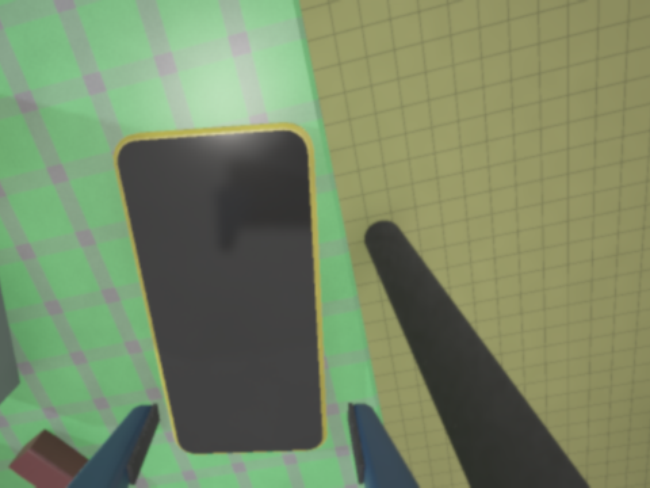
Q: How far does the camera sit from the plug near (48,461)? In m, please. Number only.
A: 0.17
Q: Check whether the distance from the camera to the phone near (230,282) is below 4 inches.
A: No.
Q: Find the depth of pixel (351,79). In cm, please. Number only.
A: 85
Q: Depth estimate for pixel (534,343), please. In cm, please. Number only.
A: 112
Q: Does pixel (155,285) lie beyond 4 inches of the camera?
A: Yes.
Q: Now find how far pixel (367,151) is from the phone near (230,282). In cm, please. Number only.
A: 80
